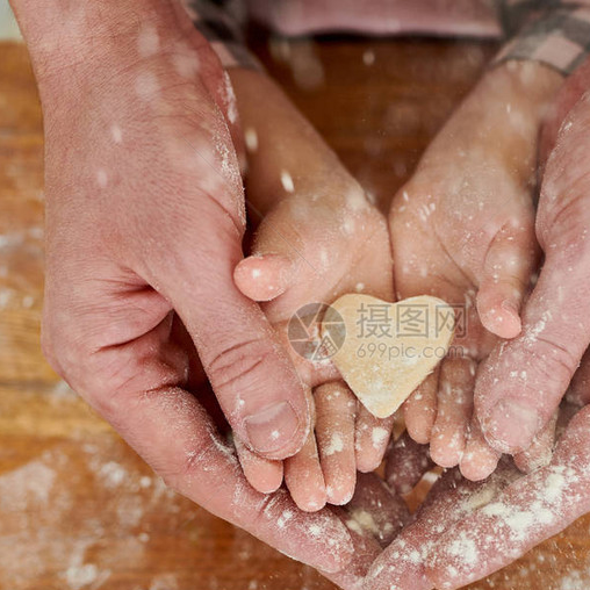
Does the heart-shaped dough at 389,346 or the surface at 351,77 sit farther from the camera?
It's the surface at 351,77.
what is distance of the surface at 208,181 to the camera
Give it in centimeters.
37.2 centimetres, roughly.
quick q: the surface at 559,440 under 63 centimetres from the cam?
yes
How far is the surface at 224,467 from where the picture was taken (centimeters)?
The camera is 38.0 centimetres from the surface at 224,467.
